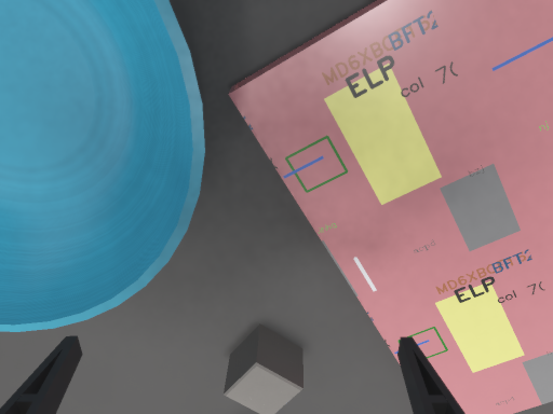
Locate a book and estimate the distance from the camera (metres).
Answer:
(430, 179), 0.153 metres

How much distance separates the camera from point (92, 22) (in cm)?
13.9

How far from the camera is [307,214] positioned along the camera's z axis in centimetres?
16.1

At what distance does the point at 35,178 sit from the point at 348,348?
141 mm

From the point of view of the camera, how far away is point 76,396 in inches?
8.82

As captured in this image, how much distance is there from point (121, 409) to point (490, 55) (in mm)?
216

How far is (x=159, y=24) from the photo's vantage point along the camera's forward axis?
0.376 feet

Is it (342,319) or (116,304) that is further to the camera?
(342,319)

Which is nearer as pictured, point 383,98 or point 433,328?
point 383,98

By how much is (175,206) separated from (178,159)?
14 mm

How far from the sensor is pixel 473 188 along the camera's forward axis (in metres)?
0.154

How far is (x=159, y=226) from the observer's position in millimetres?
141

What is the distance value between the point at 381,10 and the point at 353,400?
0.555ft

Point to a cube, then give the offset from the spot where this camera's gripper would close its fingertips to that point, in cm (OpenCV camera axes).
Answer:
(265,371), offset (0.5, 2.7, 5.9)

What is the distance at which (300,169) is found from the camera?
0.153 m

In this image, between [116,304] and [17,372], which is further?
[17,372]

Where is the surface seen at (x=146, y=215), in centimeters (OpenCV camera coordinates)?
(-4.1, 0.3, 14.8)

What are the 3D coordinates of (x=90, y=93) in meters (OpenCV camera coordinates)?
(-0.059, -0.036, 0.150)

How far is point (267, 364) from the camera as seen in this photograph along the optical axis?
0.181 metres
